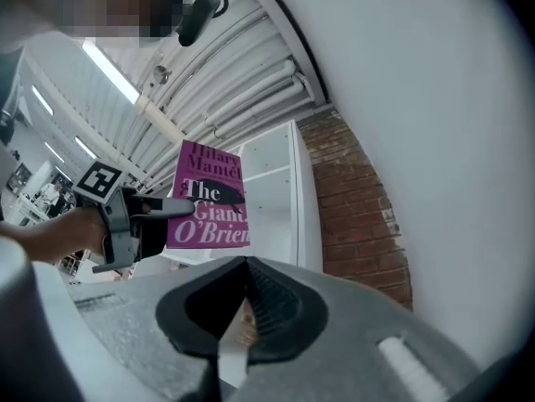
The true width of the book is 15.6 centimeters.
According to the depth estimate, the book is 27.0 centimeters from the camera.
